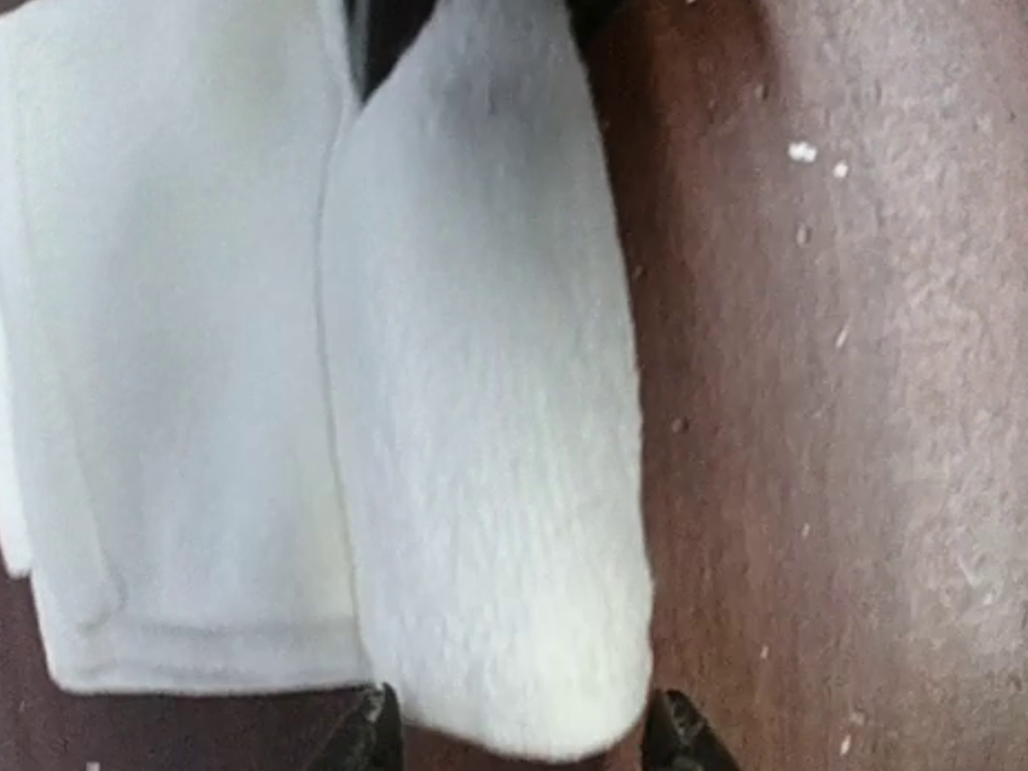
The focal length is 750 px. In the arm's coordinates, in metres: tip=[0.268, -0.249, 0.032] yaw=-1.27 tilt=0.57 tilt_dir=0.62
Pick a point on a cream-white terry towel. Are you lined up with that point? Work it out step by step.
Cream-white terry towel: at (304, 373)
Spot straight below the gripper: (520, 727)
Error right in the picture: about -0.043 m
Error up in the picture: about 0.051 m
Picture right, in the arm's axes = (cos(yaw), sin(yaw)) = (cos(-1.27), sin(-1.27)) = (0.296, -0.955)
Picture up, in the arm's axes = (-sin(yaw), cos(yaw)) = (0.955, 0.296)
Move = error right * picture right + error up * picture up = -0.043 * (0.296, -0.955) + 0.051 * (0.955, 0.296) = (0.036, 0.056) m
Goal = tip + move = (0.268, -0.249) + (0.036, 0.056) = (0.304, -0.193) m
Distance to move = sqrt(0.036^2 + 0.056^2) = 0.067 m
Lined up (within 0.02 m)? 0.067 >= 0.02, so no
